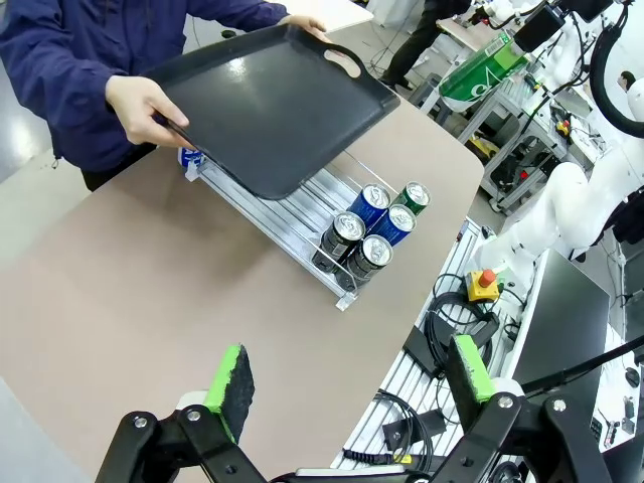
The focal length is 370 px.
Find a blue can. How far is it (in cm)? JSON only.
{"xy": [372, 201], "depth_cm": 57.2}
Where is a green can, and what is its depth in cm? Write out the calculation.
Pixel: (415, 196)
Edge pixels: (403, 191), (424, 208)
Span in the image = sqrt((424 - 403)^2 + (208 - 191)^2) = 27 px
Physical span ≈ 4.7 cm
Depth = focal length * physical span / span in the image = 370 * 4.7 / 27 = 64.4 cm
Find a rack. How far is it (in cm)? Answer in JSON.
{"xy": [296, 220], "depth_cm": 67.0}
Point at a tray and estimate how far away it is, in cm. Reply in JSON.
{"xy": [274, 110], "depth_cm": 54.8}
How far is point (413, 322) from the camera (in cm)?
66.2
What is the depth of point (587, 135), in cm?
185.6
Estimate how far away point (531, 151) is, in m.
2.231
